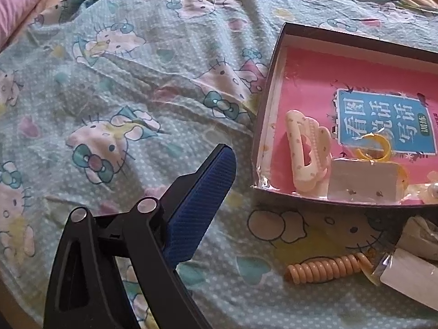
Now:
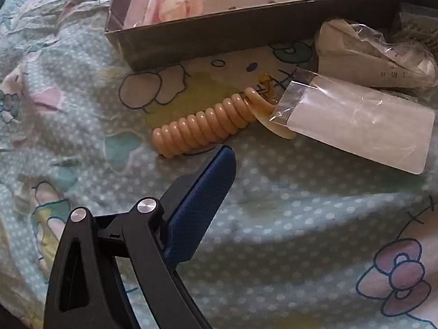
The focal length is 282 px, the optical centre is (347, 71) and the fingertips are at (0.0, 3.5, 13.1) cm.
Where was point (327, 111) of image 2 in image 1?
[402, 274]
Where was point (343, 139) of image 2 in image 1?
[408, 290]
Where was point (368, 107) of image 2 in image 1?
[425, 275]
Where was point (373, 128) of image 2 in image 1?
[425, 287]
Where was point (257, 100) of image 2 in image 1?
[365, 261]
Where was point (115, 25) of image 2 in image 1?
[257, 180]
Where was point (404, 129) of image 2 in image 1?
out of view
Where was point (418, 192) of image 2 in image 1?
out of view
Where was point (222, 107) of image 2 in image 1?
[342, 262]
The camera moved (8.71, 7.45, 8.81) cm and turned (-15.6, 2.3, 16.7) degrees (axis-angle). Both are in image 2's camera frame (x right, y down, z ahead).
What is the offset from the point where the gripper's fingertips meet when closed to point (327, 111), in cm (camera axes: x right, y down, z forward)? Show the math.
Match in image 1: (402, 274)
Lens distortion: too large to triangulate
Depth by eye ≈ 14.0 cm
Right of the camera = (x - centre x) * depth / focal length = (327 - 347) * 14.0 / 282 = -1.0 cm
Down from the camera = (y - centre y) * depth / focal length = (111 - 71) * 14.0 / 282 = 2.0 cm
From the fingertips = (right, down, depth) - fingertips = (-1.0, 2.0, 14.0) - (0.0, 3.5, 13.1) = (-1.0, -1.5, 0.9) cm
Between the fingers? maybe
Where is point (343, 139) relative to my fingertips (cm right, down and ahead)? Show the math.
Match in image 1: (408, 290)
Lens distortion: too large to triangulate
Depth by eye ≈ 13.2 cm
Right of the camera = (x - centre x) * depth / focal length = (343 - 347) * 13.2 / 282 = -0.2 cm
Down from the camera = (y - centre y) * depth / focal length = (139 - 71) * 13.2 / 282 = 3.2 cm
From the fingertips = (right, down, depth) - fingertips = (-0.2, 3.2, 13.2) - (0.0, 3.5, 13.1) = (-0.2, -0.3, 0.1) cm
Between the fingers? yes
